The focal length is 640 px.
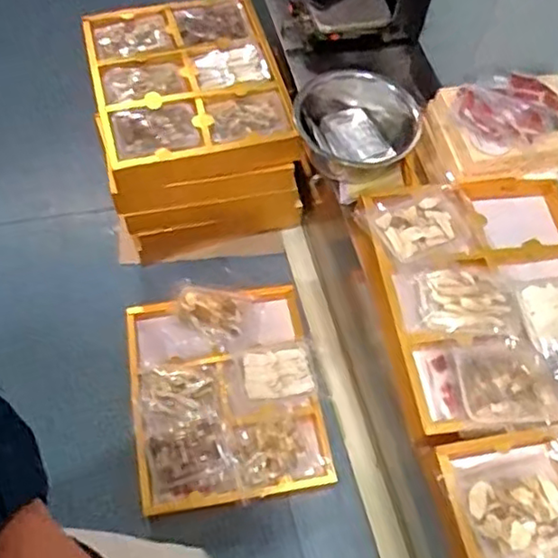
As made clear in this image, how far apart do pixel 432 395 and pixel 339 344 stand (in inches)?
17.49

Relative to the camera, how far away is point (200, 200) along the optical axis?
1.311 metres

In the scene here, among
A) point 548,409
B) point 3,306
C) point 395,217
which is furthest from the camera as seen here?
point 3,306

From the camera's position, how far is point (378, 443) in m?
1.326

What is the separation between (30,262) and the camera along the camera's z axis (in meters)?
1.539

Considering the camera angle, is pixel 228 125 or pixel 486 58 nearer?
pixel 486 58

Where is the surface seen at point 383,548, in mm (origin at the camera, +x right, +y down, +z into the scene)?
(208, 540, 1281)

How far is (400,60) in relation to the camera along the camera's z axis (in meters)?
1.436

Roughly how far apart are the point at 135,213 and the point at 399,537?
83.6 cm

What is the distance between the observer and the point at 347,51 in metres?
1.406

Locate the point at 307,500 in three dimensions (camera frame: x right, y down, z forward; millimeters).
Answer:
(56, 440, 1267)

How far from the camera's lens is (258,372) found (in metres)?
1.317

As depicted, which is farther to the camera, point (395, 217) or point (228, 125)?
point (228, 125)

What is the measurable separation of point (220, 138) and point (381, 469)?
738mm

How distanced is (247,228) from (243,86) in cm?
33.0

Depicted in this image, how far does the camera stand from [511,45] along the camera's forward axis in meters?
1.118

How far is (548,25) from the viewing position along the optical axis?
1.089m

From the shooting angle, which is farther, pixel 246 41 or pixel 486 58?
pixel 246 41

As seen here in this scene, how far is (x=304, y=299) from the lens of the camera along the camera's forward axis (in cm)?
147.7

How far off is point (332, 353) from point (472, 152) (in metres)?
0.553

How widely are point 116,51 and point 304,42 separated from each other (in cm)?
39.1

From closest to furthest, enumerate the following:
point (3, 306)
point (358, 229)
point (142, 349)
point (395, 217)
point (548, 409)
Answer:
point (548, 409), point (395, 217), point (358, 229), point (142, 349), point (3, 306)

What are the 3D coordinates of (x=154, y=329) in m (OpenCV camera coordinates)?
(-0.264, 0.106, 1.348)
